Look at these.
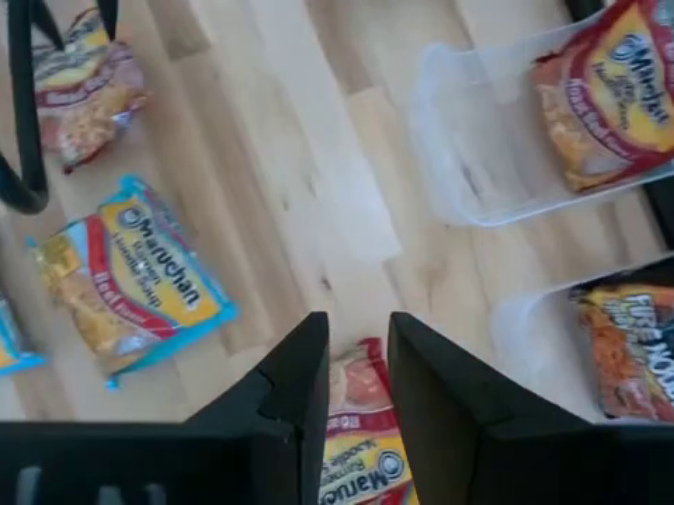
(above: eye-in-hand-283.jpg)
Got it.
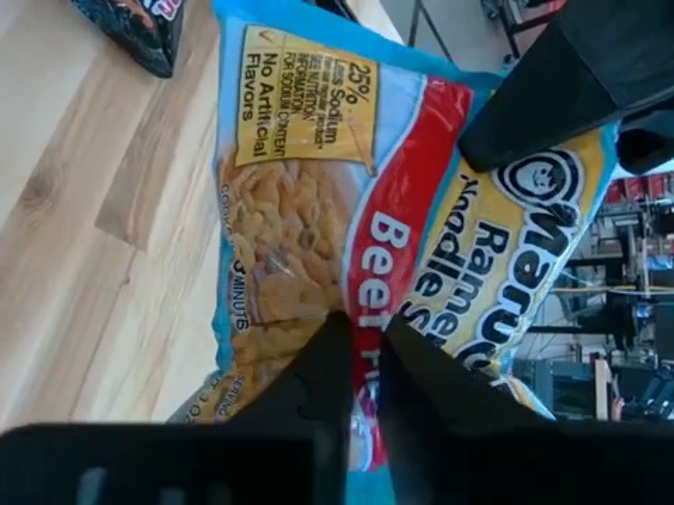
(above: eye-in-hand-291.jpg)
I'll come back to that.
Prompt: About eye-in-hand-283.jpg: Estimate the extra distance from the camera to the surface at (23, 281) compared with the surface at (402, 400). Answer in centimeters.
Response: 27.5

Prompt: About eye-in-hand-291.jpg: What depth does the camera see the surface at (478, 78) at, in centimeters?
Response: 12.4

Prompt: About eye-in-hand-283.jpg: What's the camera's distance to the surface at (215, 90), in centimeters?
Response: 39.9

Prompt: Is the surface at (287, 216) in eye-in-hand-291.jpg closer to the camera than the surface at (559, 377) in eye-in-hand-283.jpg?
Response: yep

